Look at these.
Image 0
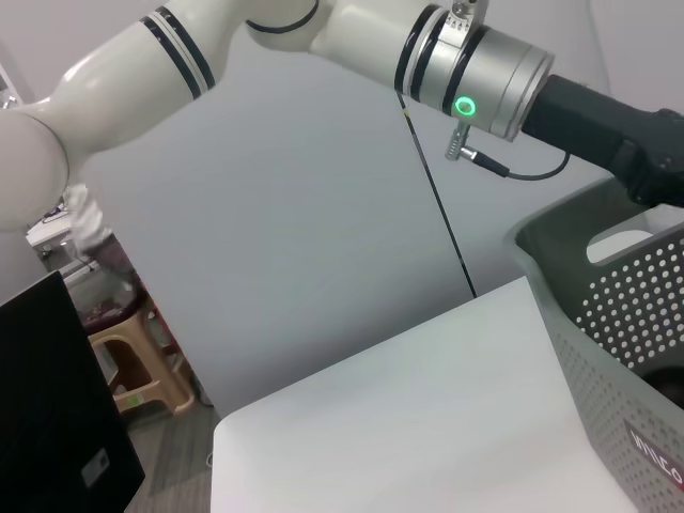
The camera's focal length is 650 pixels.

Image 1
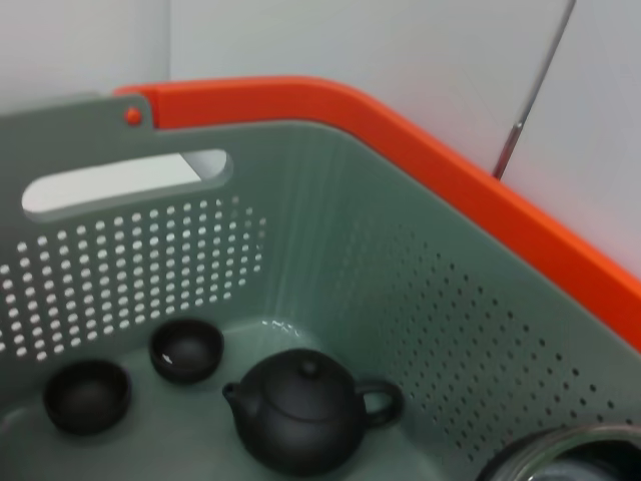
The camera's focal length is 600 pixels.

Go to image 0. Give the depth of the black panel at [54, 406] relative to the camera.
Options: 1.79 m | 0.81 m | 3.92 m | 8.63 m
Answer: 0.81 m
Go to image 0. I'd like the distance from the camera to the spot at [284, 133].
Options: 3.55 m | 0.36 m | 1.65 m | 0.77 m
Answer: 0.77 m
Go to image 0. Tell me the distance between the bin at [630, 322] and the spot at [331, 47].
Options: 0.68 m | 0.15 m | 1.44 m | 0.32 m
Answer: 0.32 m
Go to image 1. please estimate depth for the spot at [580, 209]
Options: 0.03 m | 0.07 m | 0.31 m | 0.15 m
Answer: 0.31 m
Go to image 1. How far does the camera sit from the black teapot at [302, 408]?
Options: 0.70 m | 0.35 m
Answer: 0.35 m
